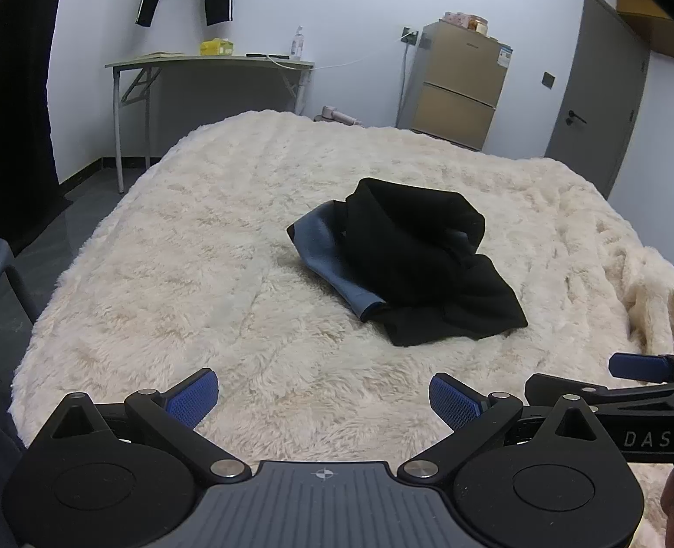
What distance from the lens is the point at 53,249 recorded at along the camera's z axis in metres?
1.022

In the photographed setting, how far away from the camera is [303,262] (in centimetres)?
37.4

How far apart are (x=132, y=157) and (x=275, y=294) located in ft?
6.491

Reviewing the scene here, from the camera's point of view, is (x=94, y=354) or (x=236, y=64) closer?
(x=94, y=354)

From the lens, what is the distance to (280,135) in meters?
0.768

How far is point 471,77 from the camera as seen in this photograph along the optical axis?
3.855ft

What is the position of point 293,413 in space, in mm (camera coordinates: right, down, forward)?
(-31, 102, 223)

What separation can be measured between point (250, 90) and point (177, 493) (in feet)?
6.099

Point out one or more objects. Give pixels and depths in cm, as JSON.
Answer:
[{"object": "bed", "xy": [196, 267], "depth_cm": 32.8}]

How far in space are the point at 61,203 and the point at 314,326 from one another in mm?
1765

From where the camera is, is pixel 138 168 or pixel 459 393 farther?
pixel 138 168

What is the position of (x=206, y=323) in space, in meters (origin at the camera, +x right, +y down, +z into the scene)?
(-0.115, 0.042, 0.271)

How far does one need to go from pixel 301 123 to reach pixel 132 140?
1.392 m

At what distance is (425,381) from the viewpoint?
0.262m

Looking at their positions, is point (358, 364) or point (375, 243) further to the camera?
point (375, 243)

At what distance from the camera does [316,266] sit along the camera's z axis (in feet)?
1.169

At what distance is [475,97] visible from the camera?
1.231m

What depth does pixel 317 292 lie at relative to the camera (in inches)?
13.32
